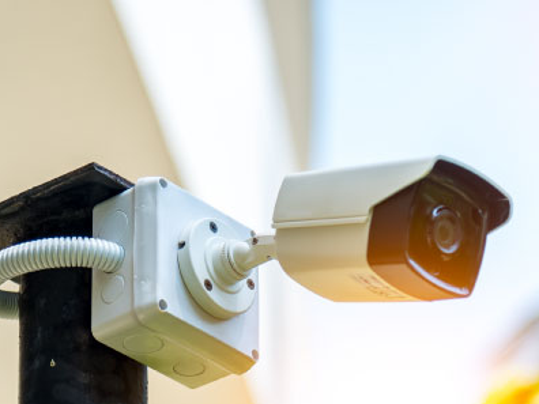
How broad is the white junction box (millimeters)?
103 mm
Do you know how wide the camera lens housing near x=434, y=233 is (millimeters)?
80 mm
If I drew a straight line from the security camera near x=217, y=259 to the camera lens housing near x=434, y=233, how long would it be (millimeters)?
129 mm
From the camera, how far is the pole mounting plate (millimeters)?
935 mm
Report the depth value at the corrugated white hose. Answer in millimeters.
888 mm
